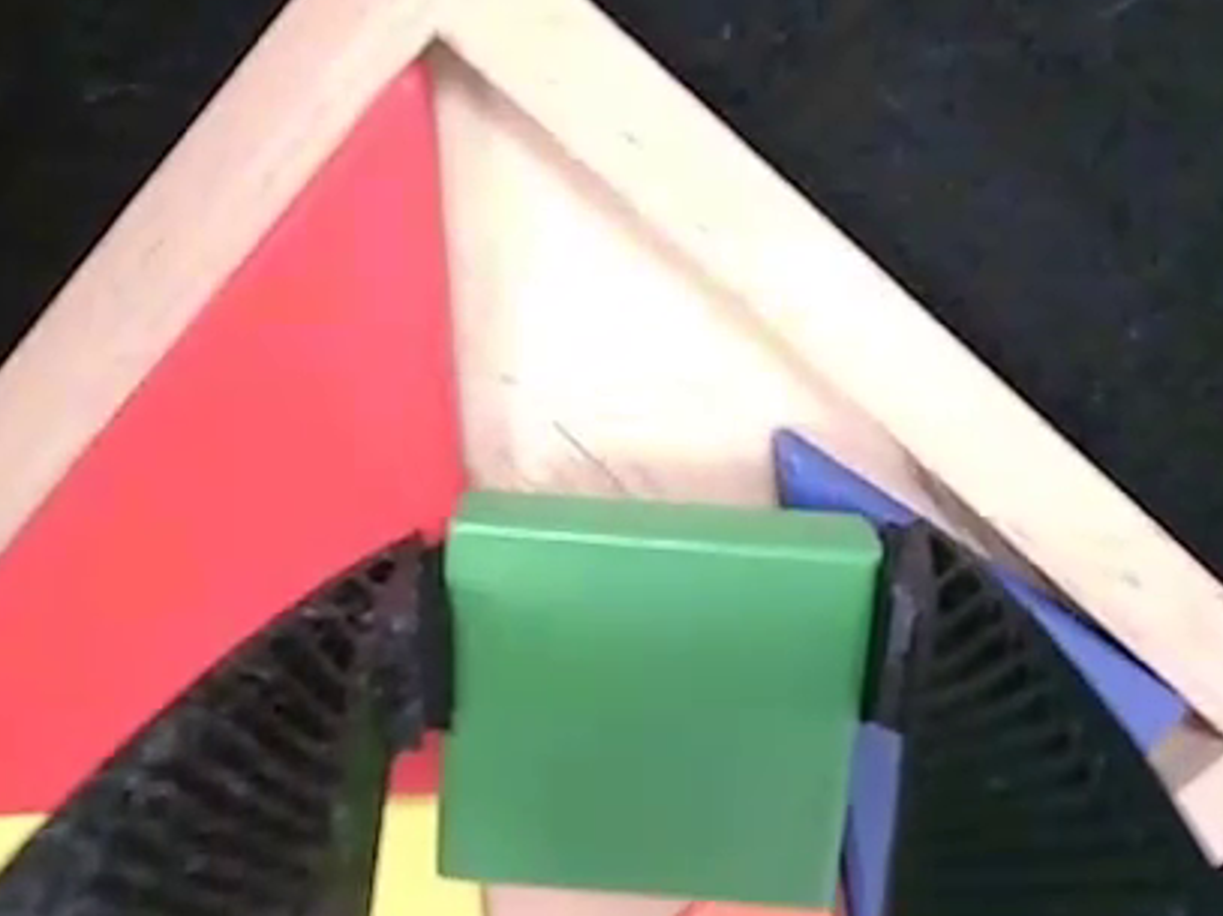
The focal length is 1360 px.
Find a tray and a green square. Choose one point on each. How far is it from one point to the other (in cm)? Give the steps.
Tray: pixel (836, 316), depth ≈ 12.4 cm
Green square: pixel (662, 698), depth ≈ 12.0 cm
Difference across the image ≈ 3.7 cm
Depth difference = 12.4 - 12.0 = 0.4 cm
Distance = √(difference across the image² + depth difference²) = √(3.7² + 0.4²) = 3.7 cm
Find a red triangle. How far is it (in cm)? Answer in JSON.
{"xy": [202, 512], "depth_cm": 12.5}
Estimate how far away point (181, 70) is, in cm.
11.8
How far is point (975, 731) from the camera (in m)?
0.100
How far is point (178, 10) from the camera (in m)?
0.116
